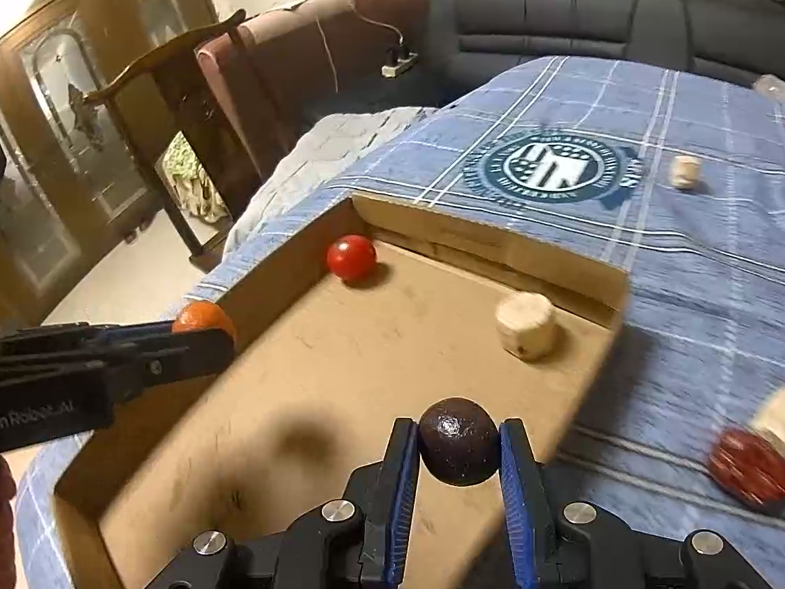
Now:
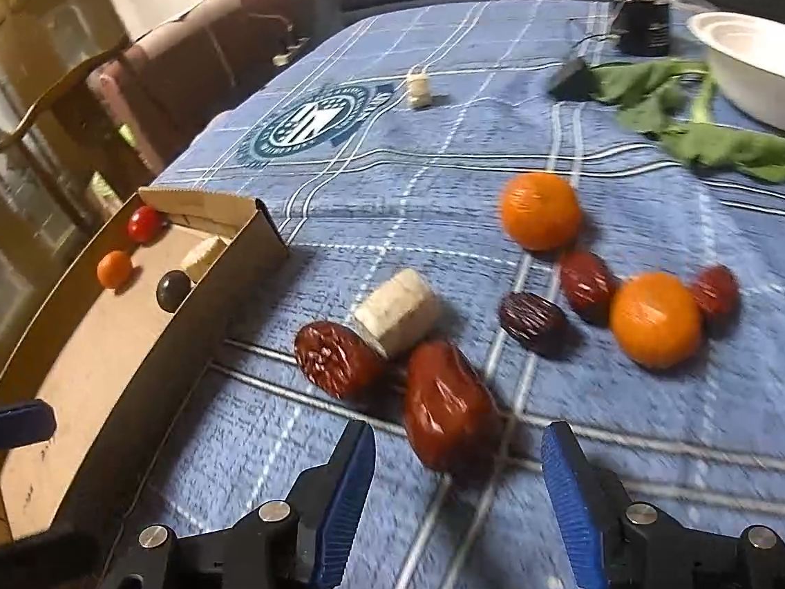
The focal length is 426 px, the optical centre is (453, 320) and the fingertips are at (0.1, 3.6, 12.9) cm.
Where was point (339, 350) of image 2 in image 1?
[765, 460]
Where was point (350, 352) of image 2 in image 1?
[773, 462]
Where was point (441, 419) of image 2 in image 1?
out of view
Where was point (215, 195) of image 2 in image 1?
[533, 242]
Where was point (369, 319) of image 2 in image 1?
[781, 432]
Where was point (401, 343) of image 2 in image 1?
out of view
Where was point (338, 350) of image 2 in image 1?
[764, 460]
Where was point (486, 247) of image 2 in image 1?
out of view
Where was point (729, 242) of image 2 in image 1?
out of view
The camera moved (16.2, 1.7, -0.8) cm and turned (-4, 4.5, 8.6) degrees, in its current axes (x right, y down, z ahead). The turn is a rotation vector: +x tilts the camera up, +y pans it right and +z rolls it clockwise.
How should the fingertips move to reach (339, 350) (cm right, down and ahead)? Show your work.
Match in image 1: (765, 460)
Lens distortion: too large to triangulate
Depth by eye ≈ 14.8 cm
Right of the camera = (x - centre x) · depth / focal length = (339 - 453) · 14.8 / 426 = -4.0 cm
Down from the camera = (y - centre y) · depth / focal length = (350 - 320) · 14.8 / 426 = 1.0 cm
Offset = (right, down, depth) - fingertips = (-4.0, 1.0, 14.8) - (0.1, 3.6, 12.9) = (-4.1, -2.6, 1.9) cm
Would closing now pinch that exact spot? no
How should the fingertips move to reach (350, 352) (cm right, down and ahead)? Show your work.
Match in image 1: (773, 462)
Lens distortion: too large to triangulate
Depth by eye ≈ 14.8 cm
Right of the camera = (x - centre x) · depth / focal length = (350 - 453) · 14.8 / 426 = -3.6 cm
Down from the camera = (y - centre y) · depth / focal length = (352 - 320) · 14.8 / 426 = 1.1 cm
Offset = (right, down, depth) - fingertips = (-3.6, 1.1, 14.8) - (0.1, 3.6, 12.9) = (-3.7, -2.5, 1.9) cm
Would closing now pinch that exact spot? no
